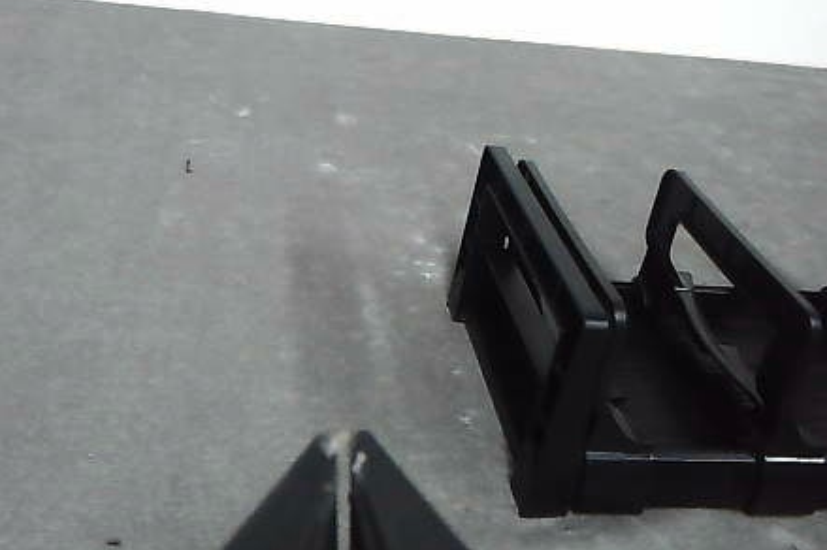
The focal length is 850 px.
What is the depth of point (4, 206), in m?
0.409
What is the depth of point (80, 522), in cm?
25.7
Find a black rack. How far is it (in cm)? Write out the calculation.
Location: (763, 396)
Opposite edges: (690, 181), (690, 505)
Apparent span = 505 - 181 = 324 px
Physical span ≈ 12.0 cm
Distance from the camera = focal length × physical span / apparent span = 850 × 12.0 / 324 = 31.5 cm
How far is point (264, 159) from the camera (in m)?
0.487
